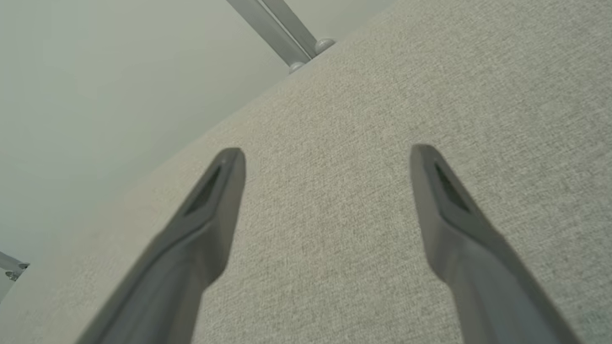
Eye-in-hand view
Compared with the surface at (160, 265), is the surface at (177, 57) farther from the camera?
Yes.
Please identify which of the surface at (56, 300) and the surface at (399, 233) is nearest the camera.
surface at (399, 233)
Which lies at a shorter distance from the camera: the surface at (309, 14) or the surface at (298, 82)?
surface at (298, 82)
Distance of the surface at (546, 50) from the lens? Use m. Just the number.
0.217
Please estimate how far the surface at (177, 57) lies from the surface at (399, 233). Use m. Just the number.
0.644
